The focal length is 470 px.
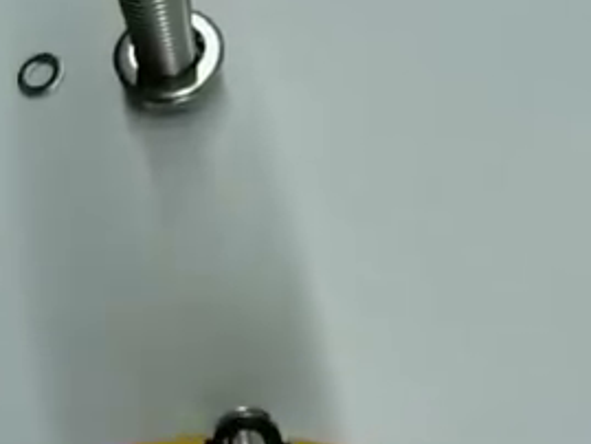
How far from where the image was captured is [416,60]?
171mm

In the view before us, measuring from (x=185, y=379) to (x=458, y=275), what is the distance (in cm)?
9.5

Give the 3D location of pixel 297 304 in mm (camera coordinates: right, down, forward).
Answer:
(1, 25, 142)

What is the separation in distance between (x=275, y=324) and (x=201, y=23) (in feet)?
0.33

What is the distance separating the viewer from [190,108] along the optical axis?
0.504 feet

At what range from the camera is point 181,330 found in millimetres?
136

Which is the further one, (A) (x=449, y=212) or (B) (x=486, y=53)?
(B) (x=486, y=53)

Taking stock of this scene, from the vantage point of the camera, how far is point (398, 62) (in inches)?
6.67

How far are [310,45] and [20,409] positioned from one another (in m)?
0.16

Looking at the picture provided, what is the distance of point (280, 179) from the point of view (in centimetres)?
15.2

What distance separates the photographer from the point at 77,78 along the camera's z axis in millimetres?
152

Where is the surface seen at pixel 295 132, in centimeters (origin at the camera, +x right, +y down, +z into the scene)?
(0.0, -3.0, 15.6)

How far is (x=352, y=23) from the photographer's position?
0.17 m

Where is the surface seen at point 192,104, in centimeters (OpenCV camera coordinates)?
(-3.5, -4.1, 15.4)

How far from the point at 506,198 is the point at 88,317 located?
151mm

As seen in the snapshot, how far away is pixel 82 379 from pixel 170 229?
0.182ft

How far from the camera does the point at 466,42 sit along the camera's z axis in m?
0.18

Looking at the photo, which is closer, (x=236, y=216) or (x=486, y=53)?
(x=236, y=216)

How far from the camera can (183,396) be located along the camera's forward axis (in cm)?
13.1

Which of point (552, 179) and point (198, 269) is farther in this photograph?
point (552, 179)

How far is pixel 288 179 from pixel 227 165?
0.02 meters
